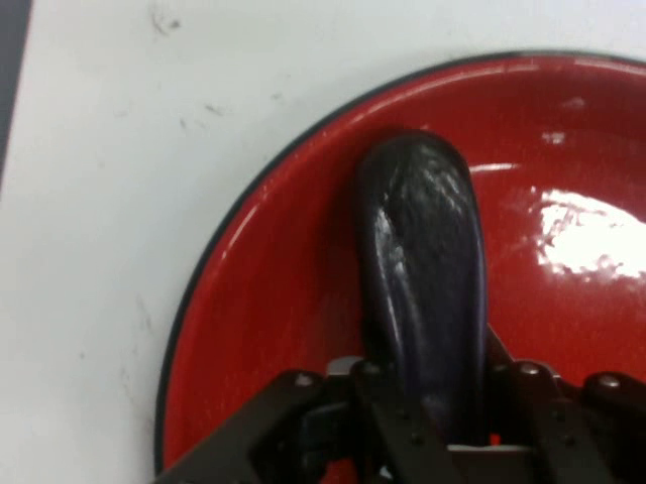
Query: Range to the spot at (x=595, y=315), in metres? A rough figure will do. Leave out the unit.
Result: 0.22
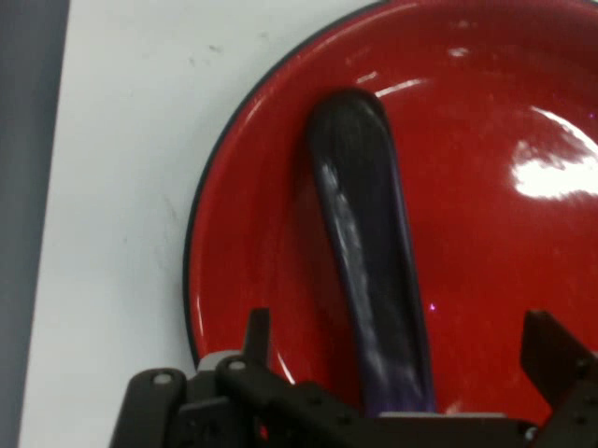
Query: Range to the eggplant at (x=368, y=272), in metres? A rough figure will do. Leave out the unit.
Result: 0.25
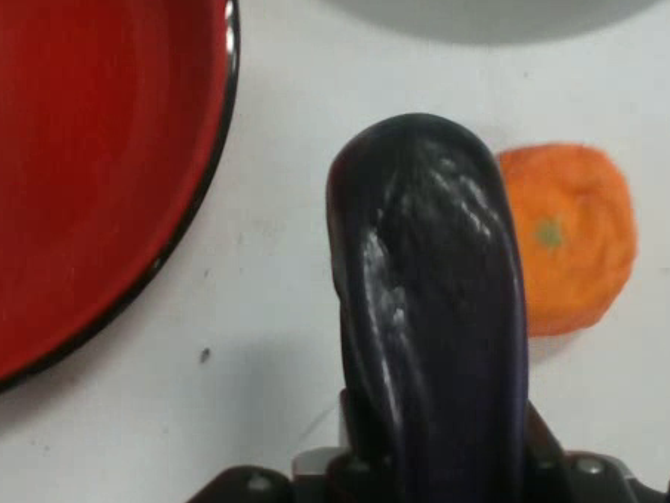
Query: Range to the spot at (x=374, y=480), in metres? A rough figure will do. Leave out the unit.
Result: 0.13
